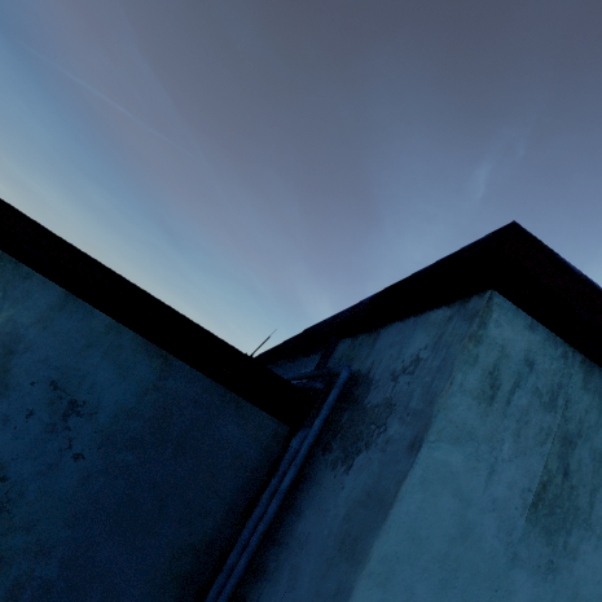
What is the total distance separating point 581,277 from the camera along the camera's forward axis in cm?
171

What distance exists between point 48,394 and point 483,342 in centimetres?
252

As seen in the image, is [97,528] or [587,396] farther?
[97,528]

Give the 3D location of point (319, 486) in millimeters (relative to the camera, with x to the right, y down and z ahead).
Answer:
(93, 925, 2026)

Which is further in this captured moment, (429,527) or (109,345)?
(109,345)

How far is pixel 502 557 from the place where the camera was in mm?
1445

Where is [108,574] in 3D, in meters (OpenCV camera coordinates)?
(-1.16, 1.65, 2.46)

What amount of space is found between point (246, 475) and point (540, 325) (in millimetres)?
2051

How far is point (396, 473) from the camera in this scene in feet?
4.90

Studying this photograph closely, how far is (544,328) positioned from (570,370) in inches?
8.2

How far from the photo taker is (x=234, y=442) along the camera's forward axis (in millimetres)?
2809

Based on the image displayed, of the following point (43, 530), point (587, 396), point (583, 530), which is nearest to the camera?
point (583, 530)

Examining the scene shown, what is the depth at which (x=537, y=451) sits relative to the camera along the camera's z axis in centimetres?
157

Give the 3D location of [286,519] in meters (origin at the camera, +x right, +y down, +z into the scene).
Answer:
(-0.07, 1.15, 2.13)

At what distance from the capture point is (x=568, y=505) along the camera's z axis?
61.4 inches

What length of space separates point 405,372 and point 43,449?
221cm

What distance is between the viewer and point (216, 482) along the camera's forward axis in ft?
8.94

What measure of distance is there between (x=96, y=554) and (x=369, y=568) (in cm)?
196

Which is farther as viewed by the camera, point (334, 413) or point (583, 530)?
point (334, 413)

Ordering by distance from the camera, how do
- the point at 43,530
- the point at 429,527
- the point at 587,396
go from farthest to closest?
the point at 43,530 → the point at 587,396 → the point at 429,527

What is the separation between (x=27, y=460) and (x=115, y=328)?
919 mm

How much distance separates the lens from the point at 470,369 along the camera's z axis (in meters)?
1.57

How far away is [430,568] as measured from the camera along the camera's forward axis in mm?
1369
